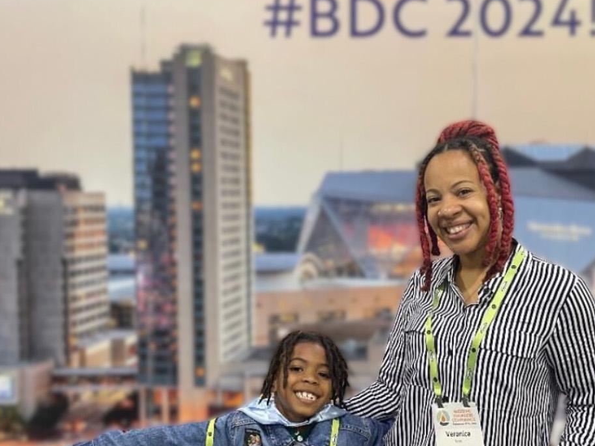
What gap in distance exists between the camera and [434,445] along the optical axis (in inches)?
44.4

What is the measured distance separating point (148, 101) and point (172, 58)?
0.68 ft

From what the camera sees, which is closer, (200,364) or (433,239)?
(433,239)

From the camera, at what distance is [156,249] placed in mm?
3463

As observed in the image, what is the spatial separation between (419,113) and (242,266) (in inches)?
38.5

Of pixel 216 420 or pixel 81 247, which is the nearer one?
pixel 216 420

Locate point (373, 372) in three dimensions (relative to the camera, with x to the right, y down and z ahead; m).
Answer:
(0.31, 0.61, 3.30)

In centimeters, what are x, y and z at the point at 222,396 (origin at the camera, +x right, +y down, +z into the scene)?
(-33, 75, 350)

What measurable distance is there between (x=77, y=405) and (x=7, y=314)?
1.66 feet

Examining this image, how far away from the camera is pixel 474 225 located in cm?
110

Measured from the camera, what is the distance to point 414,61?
3.28m

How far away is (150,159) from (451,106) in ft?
4.15

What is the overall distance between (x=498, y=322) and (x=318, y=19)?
2.39 meters

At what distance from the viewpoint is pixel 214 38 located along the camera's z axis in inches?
130

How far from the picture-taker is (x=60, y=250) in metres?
3.53

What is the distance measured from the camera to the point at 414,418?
3.85 feet

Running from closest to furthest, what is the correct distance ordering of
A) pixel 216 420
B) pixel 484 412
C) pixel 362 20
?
pixel 484 412 → pixel 216 420 → pixel 362 20

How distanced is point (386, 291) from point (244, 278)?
61 cm

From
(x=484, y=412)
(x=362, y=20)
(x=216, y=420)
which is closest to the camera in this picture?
(x=484, y=412)

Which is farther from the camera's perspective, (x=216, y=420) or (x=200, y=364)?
(x=200, y=364)

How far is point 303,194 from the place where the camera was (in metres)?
3.41

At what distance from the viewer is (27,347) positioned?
3.58 meters

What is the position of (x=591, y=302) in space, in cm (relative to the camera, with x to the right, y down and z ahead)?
(40, 11, 109)
